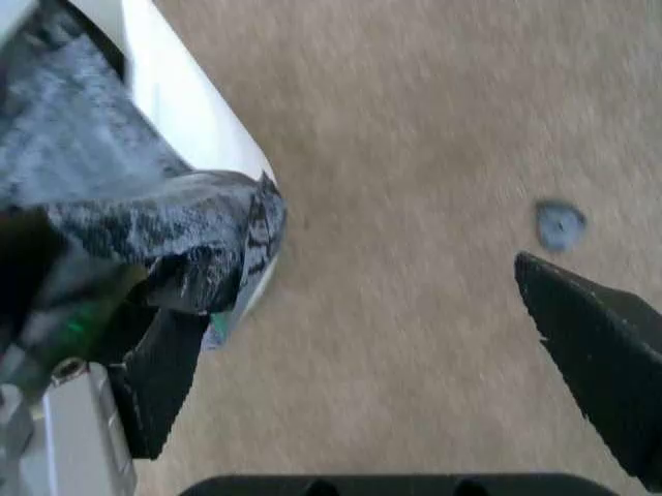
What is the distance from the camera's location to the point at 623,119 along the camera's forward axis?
13.37 inches

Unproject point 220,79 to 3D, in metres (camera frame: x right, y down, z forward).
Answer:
(-0.150, -0.182, 0.481)

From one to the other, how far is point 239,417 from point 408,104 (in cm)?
34.8

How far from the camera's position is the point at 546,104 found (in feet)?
1.182

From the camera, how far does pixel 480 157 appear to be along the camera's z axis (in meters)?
0.372

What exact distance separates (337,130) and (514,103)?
201 mm

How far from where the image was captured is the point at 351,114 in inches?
16.42

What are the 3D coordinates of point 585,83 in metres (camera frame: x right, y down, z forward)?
(0.276, -0.132, 0.353)

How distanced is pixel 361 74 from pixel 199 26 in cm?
26.0

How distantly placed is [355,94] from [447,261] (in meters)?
0.189

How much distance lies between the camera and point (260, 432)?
0.400 meters

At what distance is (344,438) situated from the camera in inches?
14.74

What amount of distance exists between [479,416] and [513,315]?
0.281 feet

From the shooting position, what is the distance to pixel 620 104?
34.2 centimetres

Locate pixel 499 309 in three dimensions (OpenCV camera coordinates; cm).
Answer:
(18.1, 4.7, 34.9)

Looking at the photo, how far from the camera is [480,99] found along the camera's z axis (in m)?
0.379

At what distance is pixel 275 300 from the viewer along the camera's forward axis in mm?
414

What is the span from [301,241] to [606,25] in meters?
0.375
